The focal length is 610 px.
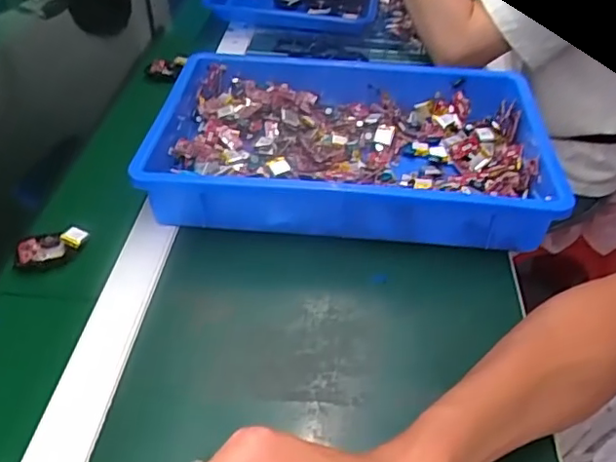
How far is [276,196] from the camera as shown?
0.51 metres

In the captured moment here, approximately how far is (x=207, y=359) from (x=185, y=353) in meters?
0.02

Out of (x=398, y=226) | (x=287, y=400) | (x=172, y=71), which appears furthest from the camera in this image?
(x=172, y=71)

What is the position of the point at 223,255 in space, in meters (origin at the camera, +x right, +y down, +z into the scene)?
(-0.074, 0.022, 0.534)

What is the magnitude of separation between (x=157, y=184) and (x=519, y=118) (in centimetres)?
36.6

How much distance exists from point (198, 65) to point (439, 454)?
1.670 ft

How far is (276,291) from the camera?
0.50 m

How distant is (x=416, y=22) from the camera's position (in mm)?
853

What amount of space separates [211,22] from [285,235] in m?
0.48

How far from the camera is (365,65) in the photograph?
673 millimetres

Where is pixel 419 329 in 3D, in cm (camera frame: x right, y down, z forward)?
(8.7, 7.7, 47.2)

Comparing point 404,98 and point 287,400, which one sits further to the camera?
point 404,98

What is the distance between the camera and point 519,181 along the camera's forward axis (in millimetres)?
577

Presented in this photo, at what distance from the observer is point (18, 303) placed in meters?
0.49

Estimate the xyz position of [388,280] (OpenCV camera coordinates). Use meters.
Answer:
(0.068, 0.041, 0.509)

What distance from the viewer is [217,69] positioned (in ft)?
2.24

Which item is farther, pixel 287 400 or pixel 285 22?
pixel 285 22

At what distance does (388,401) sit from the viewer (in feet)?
1.38

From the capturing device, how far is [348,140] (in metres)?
0.64

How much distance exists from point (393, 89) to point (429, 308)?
0.29 metres

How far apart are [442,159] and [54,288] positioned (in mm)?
392

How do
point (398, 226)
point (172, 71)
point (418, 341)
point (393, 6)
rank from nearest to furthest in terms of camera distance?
point (418, 341), point (398, 226), point (172, 71), point (393, 6)

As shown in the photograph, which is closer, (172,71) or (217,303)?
(217,303)
